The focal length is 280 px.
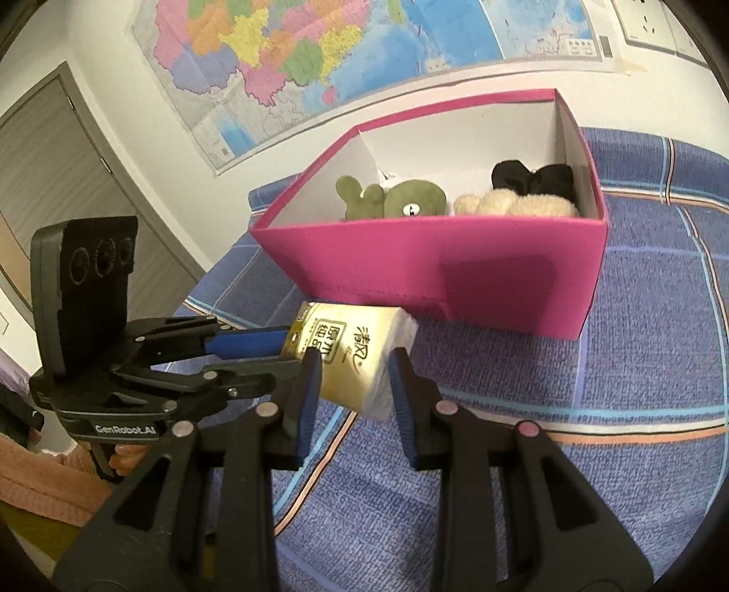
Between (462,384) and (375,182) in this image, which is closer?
(462,384)

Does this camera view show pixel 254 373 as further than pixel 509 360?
No

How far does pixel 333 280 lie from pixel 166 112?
0.83m

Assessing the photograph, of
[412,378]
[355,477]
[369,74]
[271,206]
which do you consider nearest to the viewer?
[412,378]

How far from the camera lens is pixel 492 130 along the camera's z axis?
271 mm

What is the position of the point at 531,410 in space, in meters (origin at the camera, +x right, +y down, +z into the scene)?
(0.110, 0.078, 0.136)

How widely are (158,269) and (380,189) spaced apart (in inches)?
55.43

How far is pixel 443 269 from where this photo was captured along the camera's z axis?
0.17 metres

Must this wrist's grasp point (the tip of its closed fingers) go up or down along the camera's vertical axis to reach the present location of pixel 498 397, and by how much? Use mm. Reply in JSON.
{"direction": "down", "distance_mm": 36}

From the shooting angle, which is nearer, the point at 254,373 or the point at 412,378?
the point at 412,378

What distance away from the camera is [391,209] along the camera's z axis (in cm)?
27.4

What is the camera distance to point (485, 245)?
0.13 meters

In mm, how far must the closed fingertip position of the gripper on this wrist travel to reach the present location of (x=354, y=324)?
19

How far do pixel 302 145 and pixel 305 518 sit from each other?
566mm

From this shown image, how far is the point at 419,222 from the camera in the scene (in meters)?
0.15

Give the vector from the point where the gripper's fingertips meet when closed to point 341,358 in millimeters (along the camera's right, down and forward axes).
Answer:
(-7, -2, 0)

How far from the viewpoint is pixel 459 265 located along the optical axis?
0.516 feet

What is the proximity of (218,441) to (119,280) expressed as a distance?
0.14 metres

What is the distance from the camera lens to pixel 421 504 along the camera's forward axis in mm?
127

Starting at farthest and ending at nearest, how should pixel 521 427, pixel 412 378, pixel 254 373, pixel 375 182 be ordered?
pixel 375 182 > pixel 254 373 > pixel 412 378 > pixel 521 427

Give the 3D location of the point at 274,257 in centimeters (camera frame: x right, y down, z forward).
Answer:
(-8.4, -3.0, 28.4)

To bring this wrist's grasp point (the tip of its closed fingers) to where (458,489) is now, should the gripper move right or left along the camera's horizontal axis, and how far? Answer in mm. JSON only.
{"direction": "right", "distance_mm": 22}

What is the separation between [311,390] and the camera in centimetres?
9.2

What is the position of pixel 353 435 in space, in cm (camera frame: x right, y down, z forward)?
(0.0, 10.9, 18.3)

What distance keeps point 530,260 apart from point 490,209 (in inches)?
2.88

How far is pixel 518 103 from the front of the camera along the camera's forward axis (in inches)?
8.78

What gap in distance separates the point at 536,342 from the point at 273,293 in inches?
12.39
